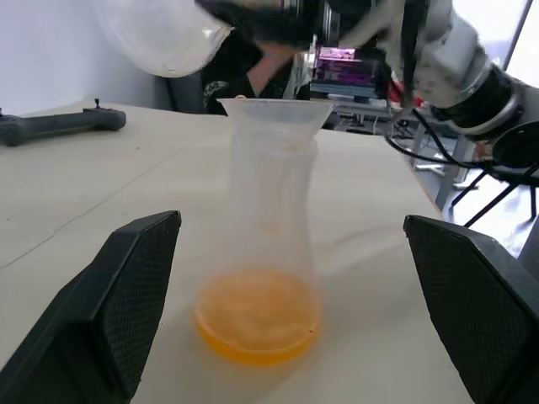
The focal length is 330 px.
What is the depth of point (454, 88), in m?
0.271
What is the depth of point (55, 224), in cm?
31.0
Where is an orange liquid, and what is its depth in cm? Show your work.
Position in the image: (255, 315)
Edges: (194, 316), (318, 316)
Apparent size = 318 - 194 = 124 px
Physical size ~ 8.3 cm
Distance = focal length * physical size / apparent size = 330 * 8.3 / 124 = 22.1 cm
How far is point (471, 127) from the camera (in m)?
0.299
